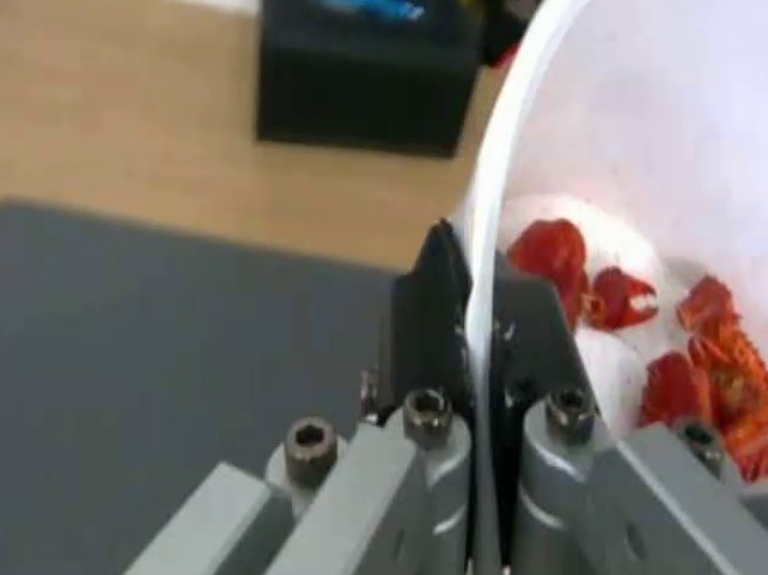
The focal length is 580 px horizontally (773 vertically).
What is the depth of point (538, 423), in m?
0.10
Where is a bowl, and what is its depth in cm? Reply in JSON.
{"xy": [767, 134], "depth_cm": 20.7}
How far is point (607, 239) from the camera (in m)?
0.23
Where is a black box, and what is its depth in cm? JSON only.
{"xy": [364, 49], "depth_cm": 51.3}
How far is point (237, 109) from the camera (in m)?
0.57
